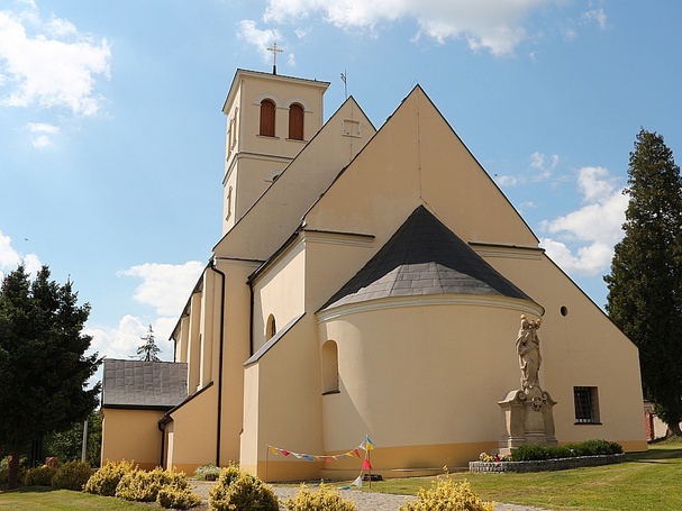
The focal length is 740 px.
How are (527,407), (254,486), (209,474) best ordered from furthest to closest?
1. (209,474)
2. (527,407)
3. (254,486)

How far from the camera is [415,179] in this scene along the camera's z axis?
26388mm

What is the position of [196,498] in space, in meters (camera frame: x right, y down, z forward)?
(-3.04, 5.10, 15.39)

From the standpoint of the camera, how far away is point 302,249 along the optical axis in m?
24.8

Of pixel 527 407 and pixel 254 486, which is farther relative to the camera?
pixel 527 407

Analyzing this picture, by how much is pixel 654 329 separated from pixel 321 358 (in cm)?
2006

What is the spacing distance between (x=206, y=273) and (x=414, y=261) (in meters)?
11.2

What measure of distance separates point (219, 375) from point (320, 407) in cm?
730

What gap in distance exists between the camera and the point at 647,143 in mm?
38548

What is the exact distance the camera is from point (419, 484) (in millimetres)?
17068

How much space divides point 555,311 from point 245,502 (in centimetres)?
1684

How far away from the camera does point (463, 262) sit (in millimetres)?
22615

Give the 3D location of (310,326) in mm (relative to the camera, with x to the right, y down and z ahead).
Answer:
(-980, 2281, 23761)

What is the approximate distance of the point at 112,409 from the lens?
3105 cm

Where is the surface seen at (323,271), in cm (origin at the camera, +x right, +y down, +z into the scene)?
(-60, 52, 2457)

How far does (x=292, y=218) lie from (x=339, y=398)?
11718 millimetres

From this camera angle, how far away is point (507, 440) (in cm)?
1950

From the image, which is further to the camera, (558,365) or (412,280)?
(558,365)

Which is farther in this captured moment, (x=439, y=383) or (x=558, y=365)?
(x=558, y=365)

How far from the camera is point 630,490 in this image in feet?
44.4

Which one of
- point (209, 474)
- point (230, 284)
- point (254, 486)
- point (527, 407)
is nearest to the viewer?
point (254, 486)

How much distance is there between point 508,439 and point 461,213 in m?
9.67

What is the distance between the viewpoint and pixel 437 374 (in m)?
20.8
